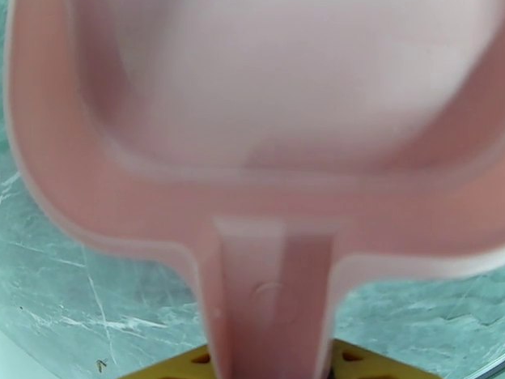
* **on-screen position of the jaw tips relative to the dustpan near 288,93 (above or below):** Below.
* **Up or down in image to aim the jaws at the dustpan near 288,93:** Up.
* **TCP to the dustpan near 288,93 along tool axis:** 1.0 inches.
